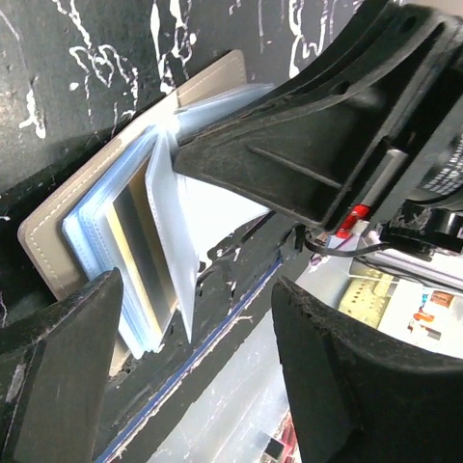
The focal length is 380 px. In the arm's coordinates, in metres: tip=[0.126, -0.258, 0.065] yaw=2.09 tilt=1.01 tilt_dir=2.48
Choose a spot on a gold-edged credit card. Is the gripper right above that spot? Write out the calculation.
Gold-edged credit card: pixel (132, 258)
Going straight down, the gripper lands at: (138, 257)
Offset right in the picture ≈ -0.003 m
Offset up in the picture ≈ 0.001 m
Picture right, in the arm's axes = (cos(yaw), sin(yaw)) = (cos(2.09), sin(2.09)) = (-0.496, 0.868)
Picture up, in the arm's axes = (-sin(yaw), cos(yaw)) = (-0.868, -0.496)
Move = offset right × picture right + offset up × picture up = -0.003 × (-0.496, 0.868) + 0.001 × (-0.868, -0.496) = (0.001, -0.003) m
Goal = tip + move = (0.126, -0.258) + (0.001, -0.003) = (0.127, -0.261) m
Distance to move = √(0.001² + (-0.003)²) = 0.003 m
Lined up (within 0.02 m)? 0.003 < 0.02, so yes
